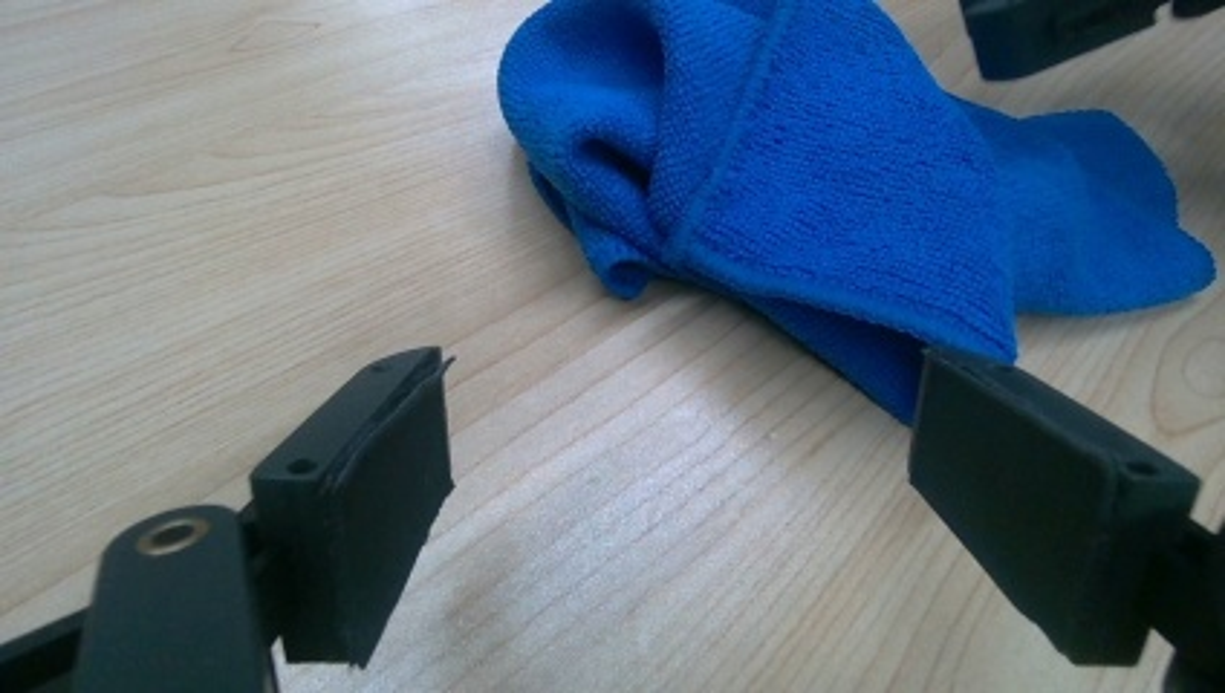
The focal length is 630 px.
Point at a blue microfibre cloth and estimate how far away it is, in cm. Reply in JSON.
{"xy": [764, 166], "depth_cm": 15.1}
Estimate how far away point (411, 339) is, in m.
0.156
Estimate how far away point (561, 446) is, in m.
0.143
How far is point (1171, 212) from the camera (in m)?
0.198
